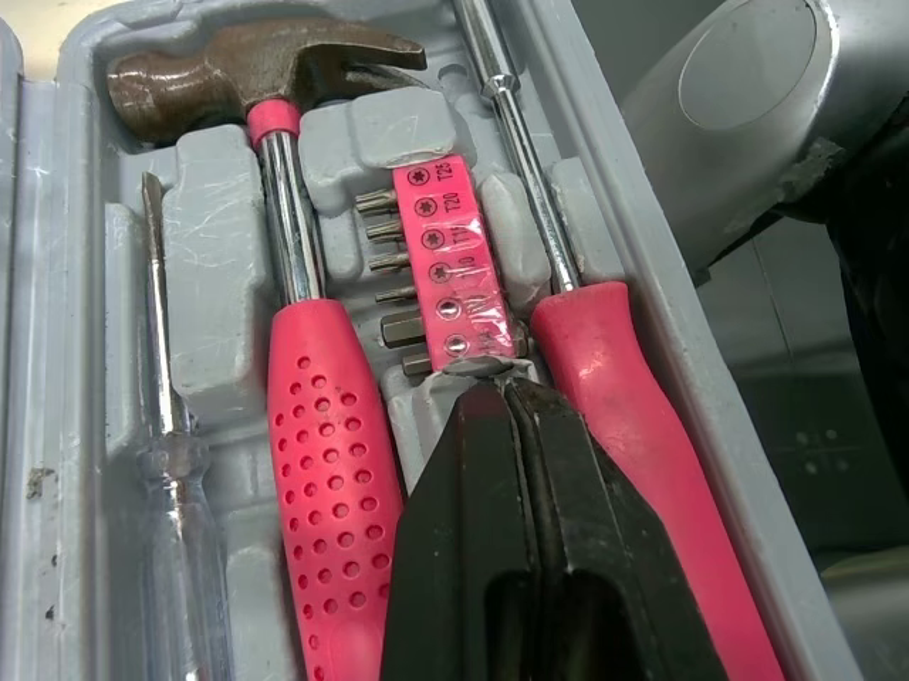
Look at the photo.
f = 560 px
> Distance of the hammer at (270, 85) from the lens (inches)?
Around 4.6 inches
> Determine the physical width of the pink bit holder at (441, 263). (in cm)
Around 1.5 centimetres
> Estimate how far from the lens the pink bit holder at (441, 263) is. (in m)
Around 0.103 metres
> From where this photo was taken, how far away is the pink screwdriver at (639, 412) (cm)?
Around 9.1 centimetres
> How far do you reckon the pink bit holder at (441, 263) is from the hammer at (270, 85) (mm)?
Around 56 millimetres
